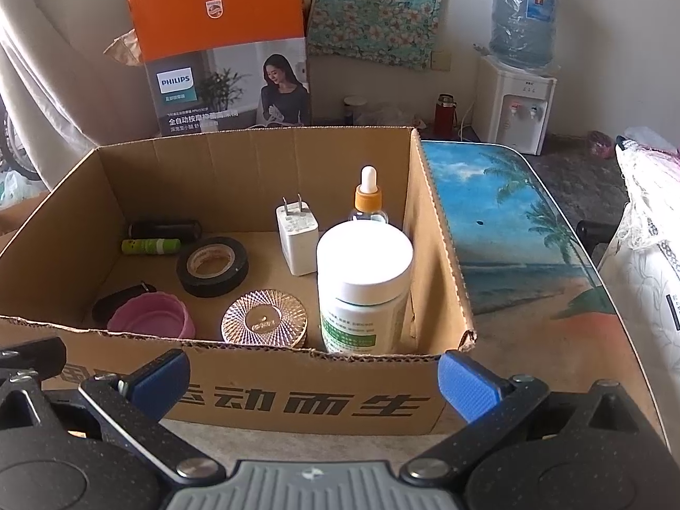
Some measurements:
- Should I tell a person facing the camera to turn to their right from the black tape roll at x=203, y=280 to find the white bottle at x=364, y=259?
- no
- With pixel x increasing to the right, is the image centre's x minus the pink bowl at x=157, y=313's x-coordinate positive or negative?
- positive
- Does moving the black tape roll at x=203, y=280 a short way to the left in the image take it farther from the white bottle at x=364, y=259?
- yes
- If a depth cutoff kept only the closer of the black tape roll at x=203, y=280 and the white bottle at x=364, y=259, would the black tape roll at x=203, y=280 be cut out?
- yes
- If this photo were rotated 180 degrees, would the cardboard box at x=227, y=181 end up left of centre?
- no
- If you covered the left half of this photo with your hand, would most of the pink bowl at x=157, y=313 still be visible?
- no
